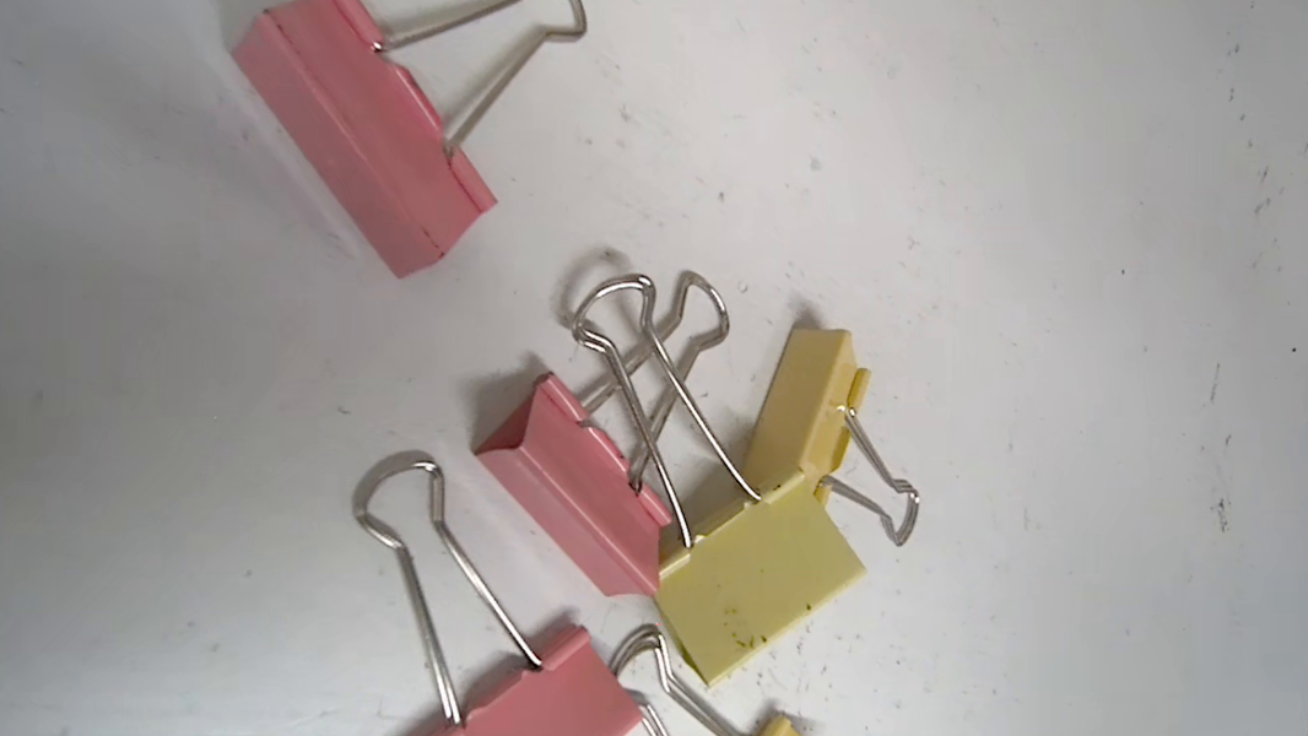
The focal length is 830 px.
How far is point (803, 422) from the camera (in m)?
0.235
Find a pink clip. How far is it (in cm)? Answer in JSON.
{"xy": [552, 459], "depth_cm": 18.7}
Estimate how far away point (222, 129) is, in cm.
16.1
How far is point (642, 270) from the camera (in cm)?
22.1
